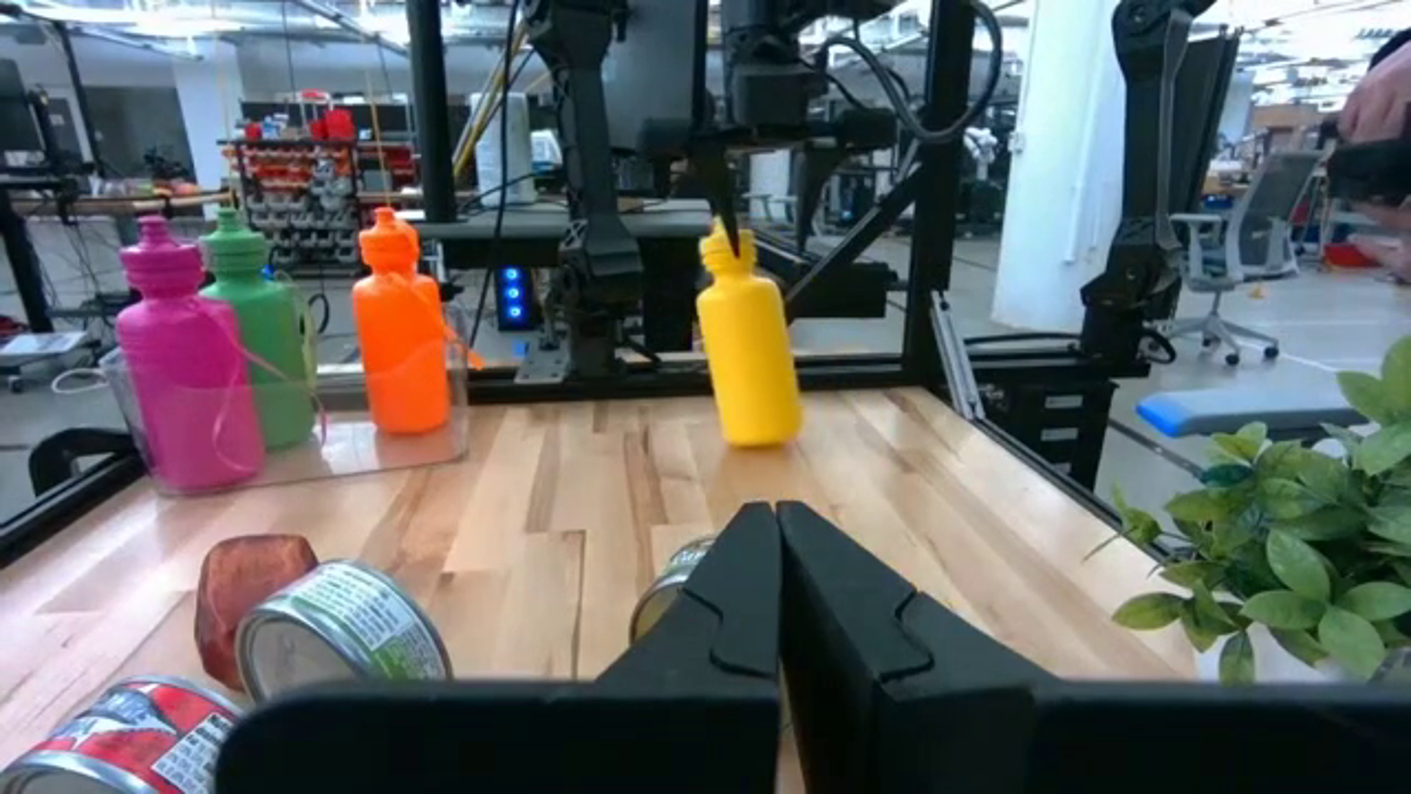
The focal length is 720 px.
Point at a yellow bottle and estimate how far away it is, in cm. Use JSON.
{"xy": [750, 342], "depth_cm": 59.7}
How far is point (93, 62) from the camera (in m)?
3.639
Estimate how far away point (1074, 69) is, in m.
3.180
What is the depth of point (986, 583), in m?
0.430
